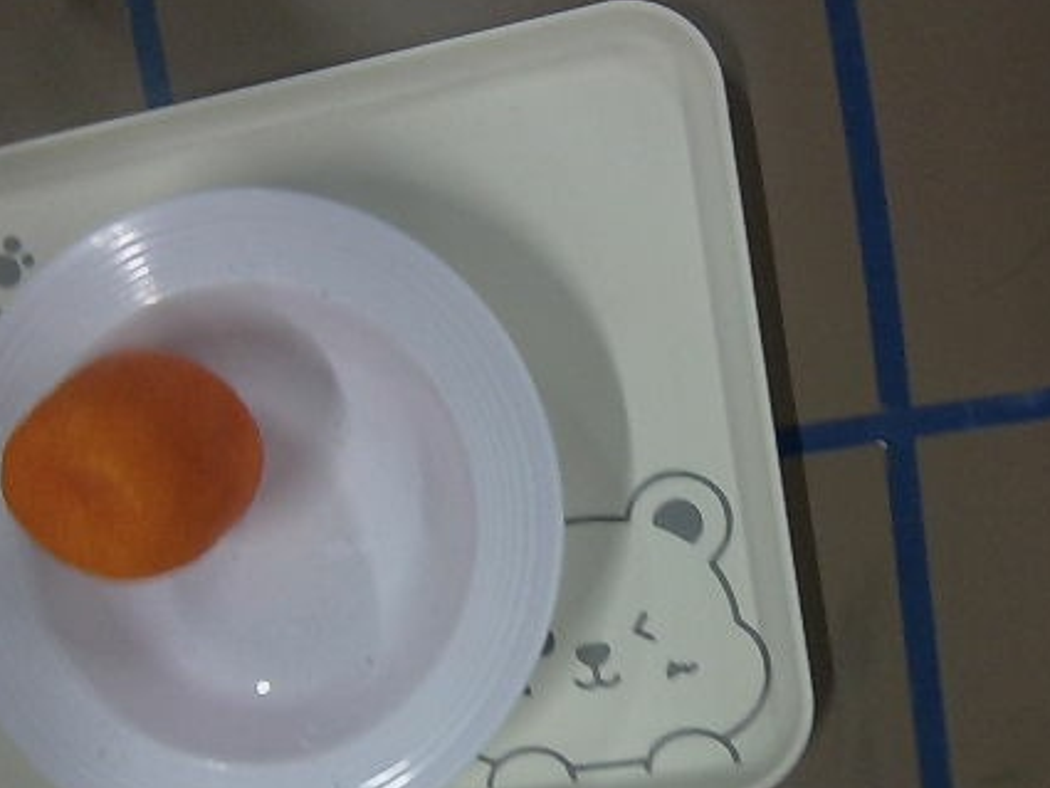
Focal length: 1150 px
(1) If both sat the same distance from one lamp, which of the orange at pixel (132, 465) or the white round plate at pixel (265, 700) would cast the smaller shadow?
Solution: the orange
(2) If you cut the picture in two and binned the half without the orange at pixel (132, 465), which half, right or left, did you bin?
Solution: right
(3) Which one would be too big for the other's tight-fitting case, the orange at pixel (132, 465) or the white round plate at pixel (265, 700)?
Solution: the white round plate
